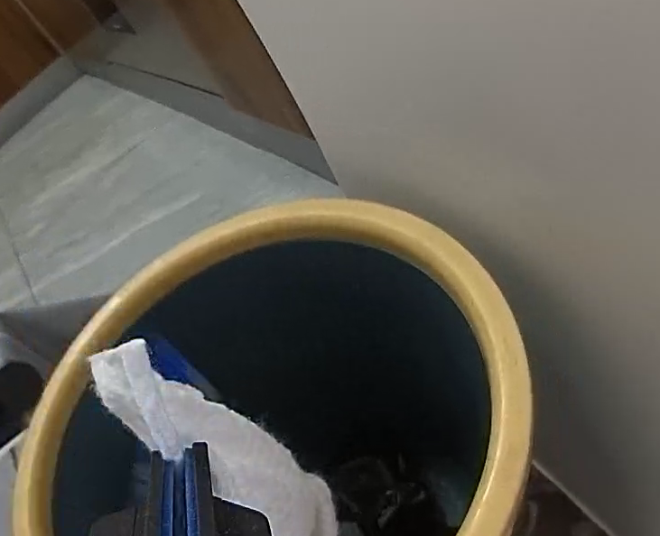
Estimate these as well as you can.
Identify whichever of the surface at x=429, y=434 and the surface at x=110, y=499 lies farther from the camera.
the surface at x=429, y=434
What's the camera's distance to the surface at x=72, y=199?
103.5 centimeters
Need the farther of the surface at x=483, y=39 and the surface at x=83, y=4 from the camera.
the surface at x=83, y=4
Tell me how far into the scene the surface at x=450, y=328 sits, measured from the camera.
26.9 centimeters
How far apart, point to point, are the surface at x=15, y=61 and the surface at x=483, y=39?
168.9 centimeters
Estimate how far from the lens the surface at x=15, y=61 is.
142.7 centimeters
From the surface at x=72, y=199, how far is the surface at x=429, y=434?
91.0 centimeters
